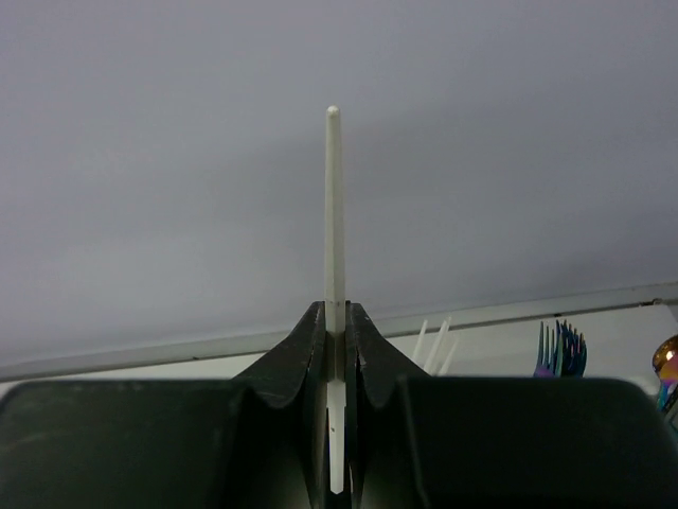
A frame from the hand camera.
Estimate the distance between the camera and the point at x=274, y=85.
=> The depth is 29.4 cm.
What distance is the point at x=443, y=256 from the camera at?
=> Estimated at 44.7 cm.
Find the distance between the point at x=546, y=36 and the camera.
=> It's roughly 26.6 cm from the lens.
What's the distance between the point at x=274, y=85 and the point at x=430, y=153?
=> The distance is about 13.5 cm.
Depth of the point at x=558, y=97 from the viewer?
=> Somewhere near 30.1 cm.
From the camera, how far is the point at x=171, y=185?
=> That's 36.8 cm.
